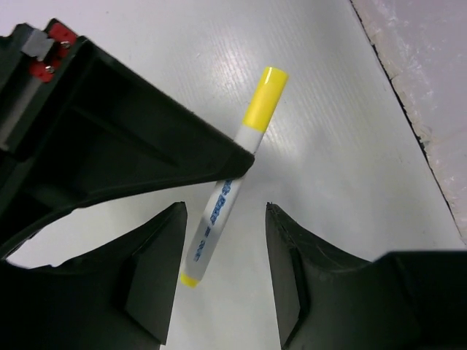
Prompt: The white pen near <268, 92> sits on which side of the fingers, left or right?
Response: For the white pen near <268, 92>, it's right.

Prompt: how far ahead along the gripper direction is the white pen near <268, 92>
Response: It's 3.9 centimetres.

